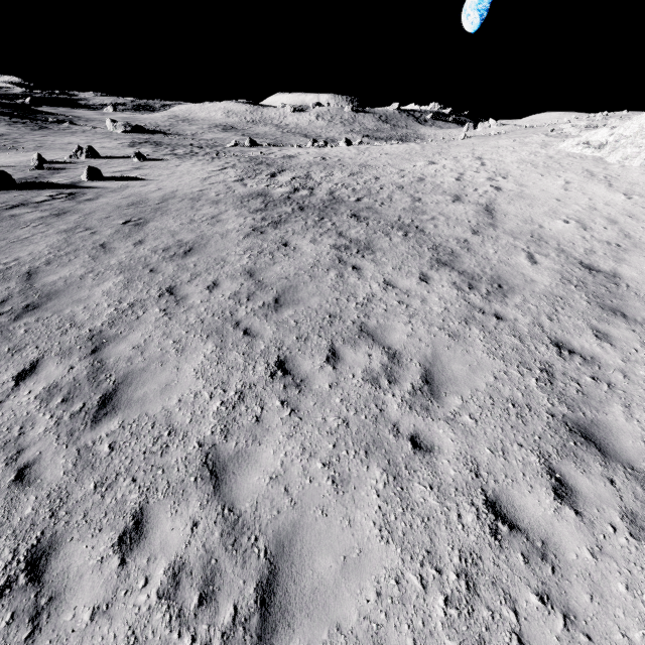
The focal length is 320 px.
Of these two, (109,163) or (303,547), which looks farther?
(109,163)

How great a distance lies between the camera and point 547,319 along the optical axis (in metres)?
7.48

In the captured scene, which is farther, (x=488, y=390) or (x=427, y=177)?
(x=427, y=177)

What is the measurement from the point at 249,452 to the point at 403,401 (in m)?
2.76

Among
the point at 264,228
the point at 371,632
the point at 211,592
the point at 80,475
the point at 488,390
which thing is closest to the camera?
the point at 371,632

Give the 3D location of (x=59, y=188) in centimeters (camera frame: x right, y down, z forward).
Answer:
(-1296, -659, 1592)

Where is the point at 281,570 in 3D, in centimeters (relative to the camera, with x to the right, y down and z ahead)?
(-49, 296, 384)

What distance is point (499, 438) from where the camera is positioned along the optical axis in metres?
5.16

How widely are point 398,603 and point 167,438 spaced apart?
3.87 meters

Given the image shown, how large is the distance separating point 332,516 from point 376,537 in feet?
2.00

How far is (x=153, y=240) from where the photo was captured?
1093 centimetres

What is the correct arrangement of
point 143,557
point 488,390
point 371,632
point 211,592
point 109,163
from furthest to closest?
point 109,163
point 488,390
point 143,557
point 211,592
point 371,632

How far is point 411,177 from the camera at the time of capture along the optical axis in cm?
1958

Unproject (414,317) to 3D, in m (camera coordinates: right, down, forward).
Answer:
(2.19, -0.11, 7.68)

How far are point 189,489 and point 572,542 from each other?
506cm

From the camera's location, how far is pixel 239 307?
25.9 ft

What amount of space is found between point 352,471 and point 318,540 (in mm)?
1005

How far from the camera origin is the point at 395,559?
3926 millimetres

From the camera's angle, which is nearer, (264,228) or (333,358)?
(333,358)

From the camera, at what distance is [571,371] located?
626 centimetres

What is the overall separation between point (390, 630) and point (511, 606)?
4.56ft

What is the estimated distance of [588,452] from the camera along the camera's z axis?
4980 mm

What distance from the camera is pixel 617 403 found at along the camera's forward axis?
5.65 metres
